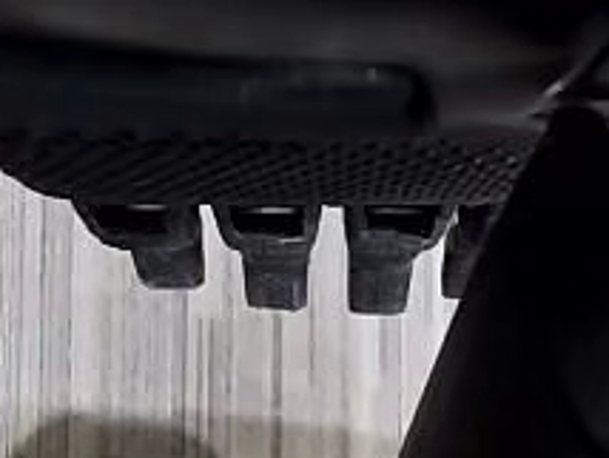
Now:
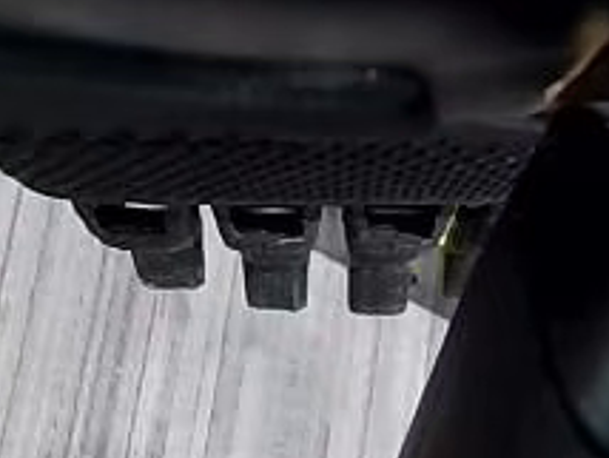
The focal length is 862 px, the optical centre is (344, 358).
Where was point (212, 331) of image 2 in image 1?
hidden
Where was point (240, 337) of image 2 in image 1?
hidden
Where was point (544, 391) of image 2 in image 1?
on the gripper
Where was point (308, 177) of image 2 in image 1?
on the gripper
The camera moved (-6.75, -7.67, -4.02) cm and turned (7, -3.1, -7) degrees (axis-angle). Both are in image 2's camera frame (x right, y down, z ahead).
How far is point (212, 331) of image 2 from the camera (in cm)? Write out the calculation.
In image 1: hidden, so can't triangulate
Depth ≈ 68.8 cm
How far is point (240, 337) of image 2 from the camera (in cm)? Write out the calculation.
In image 1: hidden, so can't triangulate
Depth ≈ 70.7 cm
